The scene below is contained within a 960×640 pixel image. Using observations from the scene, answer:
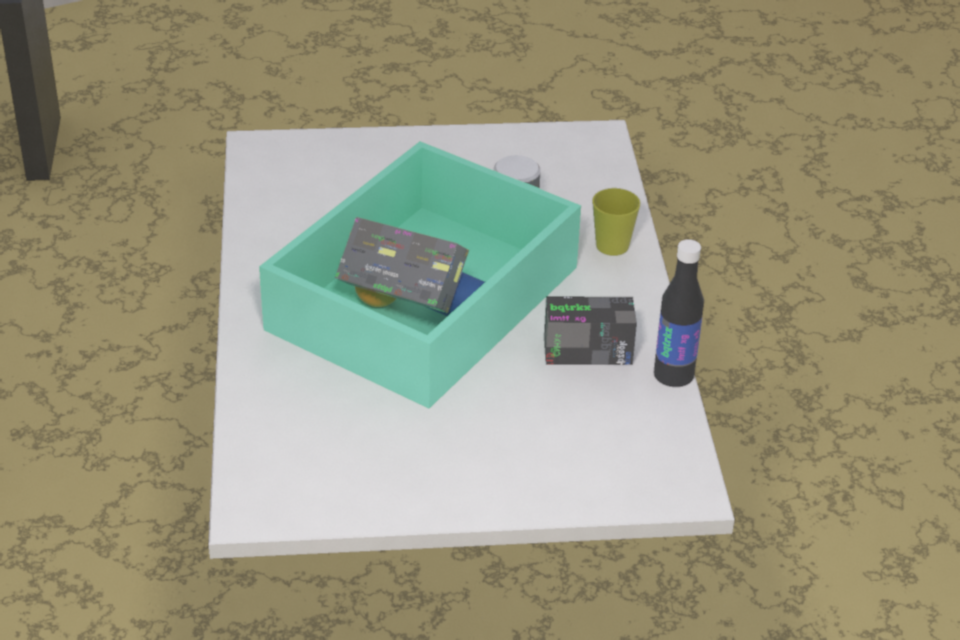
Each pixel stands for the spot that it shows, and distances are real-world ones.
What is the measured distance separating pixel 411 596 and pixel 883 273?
140.8cm

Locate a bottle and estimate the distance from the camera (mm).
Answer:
[680, 321], 2448 mm

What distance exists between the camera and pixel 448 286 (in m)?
2.500

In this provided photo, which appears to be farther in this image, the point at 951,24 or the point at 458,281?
the point at 951,24

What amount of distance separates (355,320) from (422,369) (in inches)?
4.72

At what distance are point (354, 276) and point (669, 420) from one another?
503 millimetres

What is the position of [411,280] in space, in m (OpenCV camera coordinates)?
(-0.098, -0.057, 2.515)

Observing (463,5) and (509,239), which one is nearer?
(509,239)

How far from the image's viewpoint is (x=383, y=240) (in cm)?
255.6

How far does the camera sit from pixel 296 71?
177.59 inches

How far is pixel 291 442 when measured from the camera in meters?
2.419

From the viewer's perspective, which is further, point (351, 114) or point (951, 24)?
point (951, 24)

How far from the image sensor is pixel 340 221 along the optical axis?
2647 millimetres

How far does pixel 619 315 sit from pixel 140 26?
2531 mm

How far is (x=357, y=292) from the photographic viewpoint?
8.598 feet

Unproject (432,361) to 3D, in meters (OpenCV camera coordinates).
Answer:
(-0.066, 0.057, 2.430)

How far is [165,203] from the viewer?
405.2 centimetres

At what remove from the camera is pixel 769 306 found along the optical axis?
12.498ft
